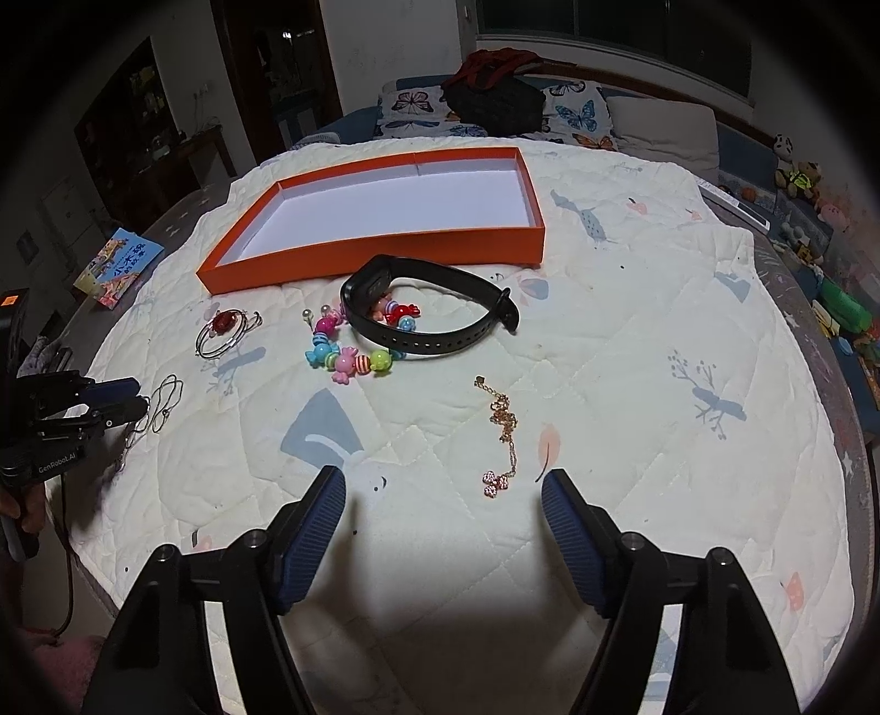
### Splitting the image with a vertical line between the red charm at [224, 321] and the black wristband, is the red charm in the left or right part?
Left

### If one sentence says the red charm is not left of centre and another says the red charm is not right of centre, which sentence is correct, the first or the second?
The second

